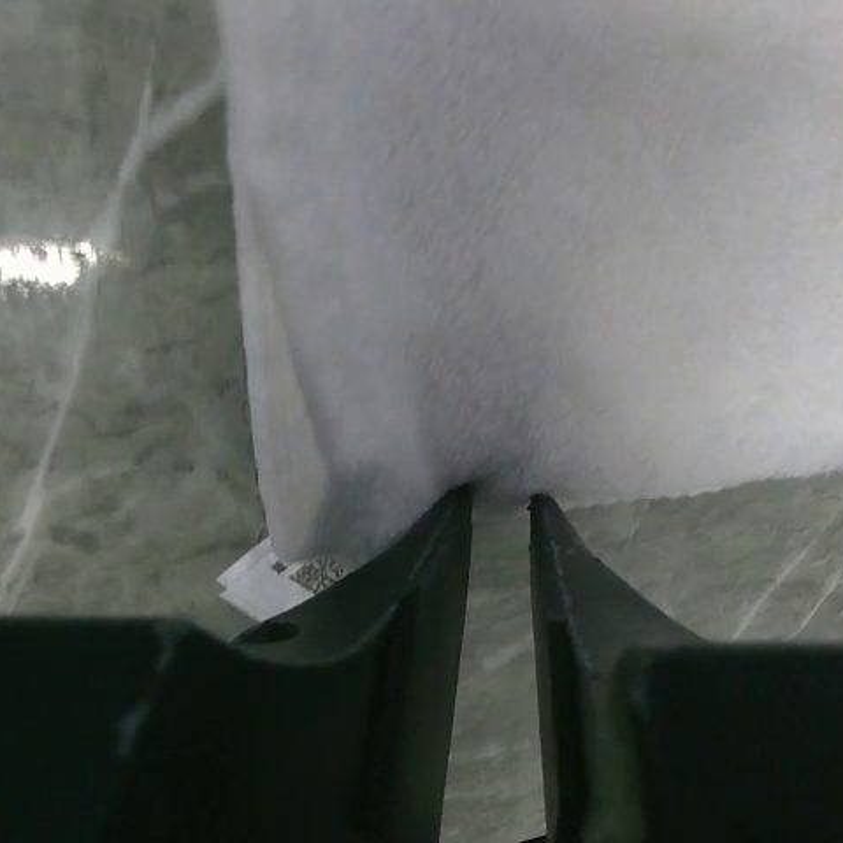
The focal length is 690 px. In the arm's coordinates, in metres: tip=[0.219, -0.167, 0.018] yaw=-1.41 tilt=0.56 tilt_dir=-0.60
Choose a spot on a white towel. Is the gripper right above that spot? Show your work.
White towel: pixel (585, 250)
Spot straight below the gripper: (485, 487)
Gap right in the image ≈ 0.023 m
Gap up in the image ≈ 0.052 m
Image right, in the arm's axes = (cos(yaw), sin(yaw)) = (cos(-1.41), sin(-1.41)) = (0.160, -0.987)
Image up, in the arm's axes = (-sin(yaw), cos(yaw)) = (0.987, 0.160)
Move = gap right × image right + gap up × image up = 0.023 × (0.160, -0.987) + 0.052 × (0.987, 0.160) = (0.055, -0.014) m
New position = tip + move = (0.219, -0.167) + (0.055, -0.014) = (0.274, -0.181) m
Length of the move = √(0.055² + (-0.014)²) = 0.057 m
Lined up (within 0.02 m)? 0.057 ≥ 0.02, so no
